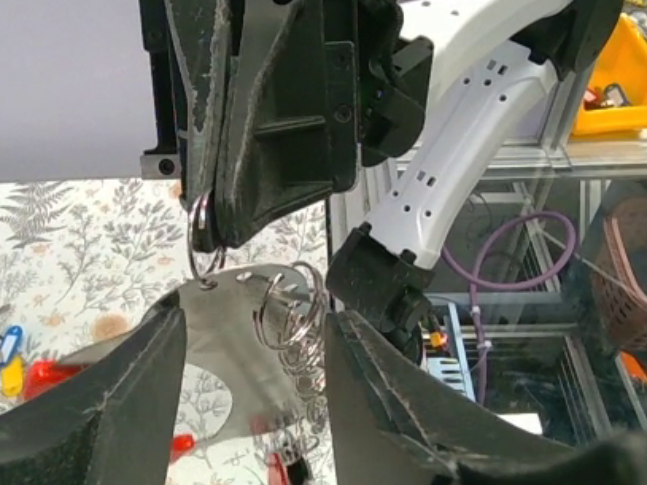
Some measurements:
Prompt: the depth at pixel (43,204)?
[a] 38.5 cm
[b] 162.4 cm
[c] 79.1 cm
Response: [c] 79.1 cm

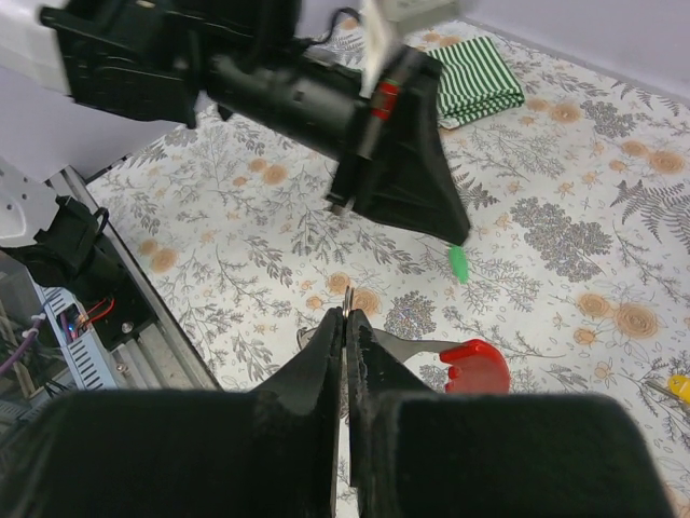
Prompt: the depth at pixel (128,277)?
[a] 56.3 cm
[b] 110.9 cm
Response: [a] 56.3 cm

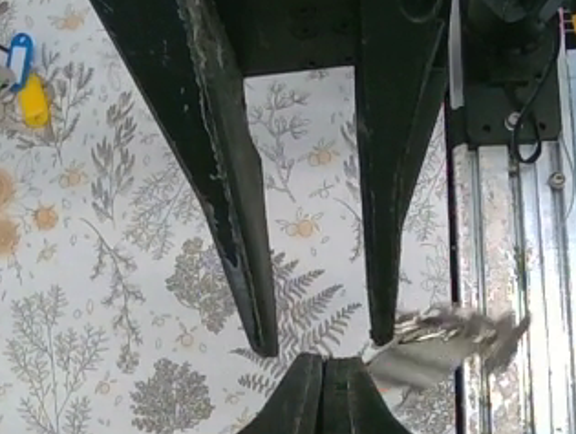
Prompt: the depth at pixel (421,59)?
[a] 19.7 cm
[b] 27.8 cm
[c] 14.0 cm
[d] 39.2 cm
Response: [c] 14.0 cm

